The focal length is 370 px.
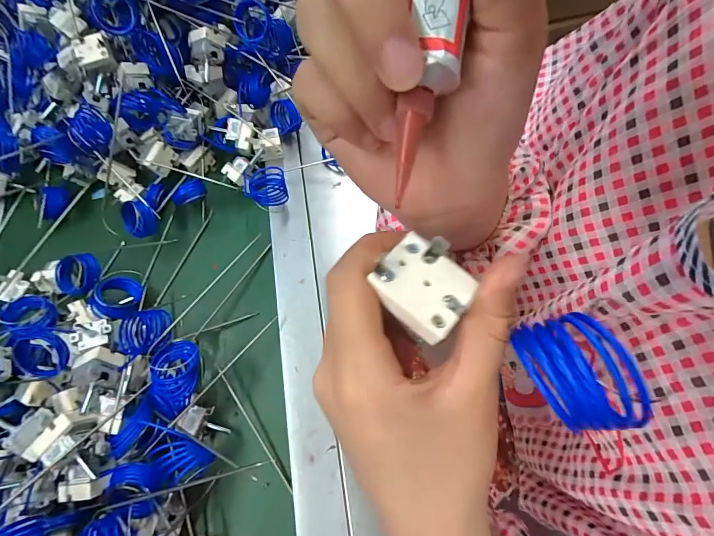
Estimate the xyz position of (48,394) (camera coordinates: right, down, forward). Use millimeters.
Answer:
(-304, 124, 364)

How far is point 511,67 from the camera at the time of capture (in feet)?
0.377

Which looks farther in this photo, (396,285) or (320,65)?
(396,285)

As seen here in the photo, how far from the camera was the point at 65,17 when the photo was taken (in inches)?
17.23

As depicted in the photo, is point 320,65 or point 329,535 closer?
point 320,65

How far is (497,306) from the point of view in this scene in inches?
5.18

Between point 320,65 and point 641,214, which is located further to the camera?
point 641,214

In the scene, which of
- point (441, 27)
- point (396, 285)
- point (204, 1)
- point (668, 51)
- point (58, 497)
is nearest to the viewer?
point (441, 27)

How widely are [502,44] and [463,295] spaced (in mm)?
83

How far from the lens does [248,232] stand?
1.594 feet

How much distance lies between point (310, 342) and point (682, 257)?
0.341m

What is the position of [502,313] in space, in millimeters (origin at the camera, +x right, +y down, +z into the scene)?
(52, 16, 132)

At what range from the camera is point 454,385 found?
0.137 m

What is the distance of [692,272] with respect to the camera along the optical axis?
116 millimetres

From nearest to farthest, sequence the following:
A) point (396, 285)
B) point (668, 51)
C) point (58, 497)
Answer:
1. point (396, 285)
2. point (668, 51)
3. point (58, 497)

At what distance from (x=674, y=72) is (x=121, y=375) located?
1.459 feet

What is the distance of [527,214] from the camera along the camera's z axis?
21.3 centimetres

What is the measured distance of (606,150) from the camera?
0.593ft

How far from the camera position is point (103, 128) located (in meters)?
0.441

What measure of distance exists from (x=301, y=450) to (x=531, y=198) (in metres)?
0.312

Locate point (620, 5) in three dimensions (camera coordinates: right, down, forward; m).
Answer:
(0.152, -0.151, 0.213)

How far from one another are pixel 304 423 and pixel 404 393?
283 mm

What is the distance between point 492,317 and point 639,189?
108mm
